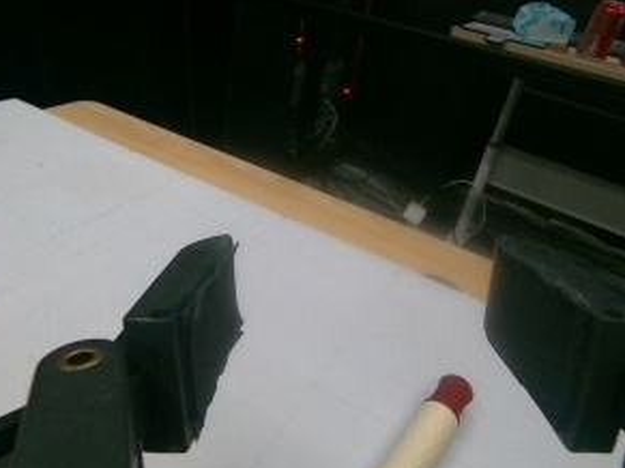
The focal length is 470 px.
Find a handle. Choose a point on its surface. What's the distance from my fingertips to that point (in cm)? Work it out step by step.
Where the fingertips would meet: at (362, 282), depth ≈ 11.2 cm
Handle: at (415, 443), depth ≈ 24.0 cm
Forward = object depth - fingertip depth = 24.0 - 11.2 = 12.8 cm
Right of the fingertips ≈ 3.8 cm
Down from the fingertips ≈ 9.1 cm
Straight-line distance = √(forward² + right² + down²) = √(12.8² + 3.8² + 9.1²) = 16.2 cm
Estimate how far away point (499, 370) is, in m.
0.320
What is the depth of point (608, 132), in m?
1.375
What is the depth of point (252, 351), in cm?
30.4
